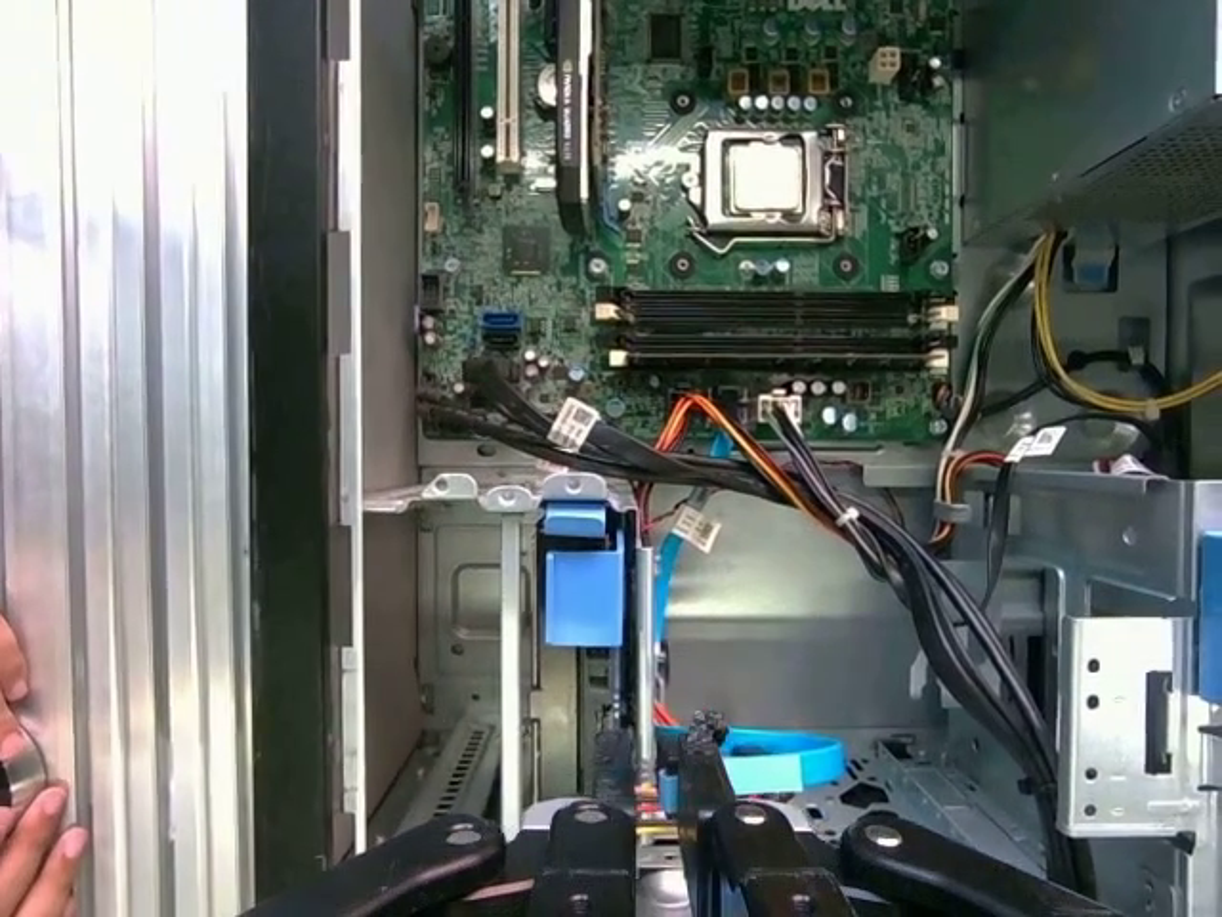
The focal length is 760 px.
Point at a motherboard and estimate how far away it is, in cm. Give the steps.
Location: (694, 195)
Edge pixels: (422, 221), (951, 221)
Apparent size = 951 - 422 = 529 px
Real size ~ 24.3 cm
Distance from the camera = focal length * real size / apparent size = 760 * 24.3 / 529 = 34.9 cm
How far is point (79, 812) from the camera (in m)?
0.369
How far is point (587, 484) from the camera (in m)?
0.206
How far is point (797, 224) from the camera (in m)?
0.342
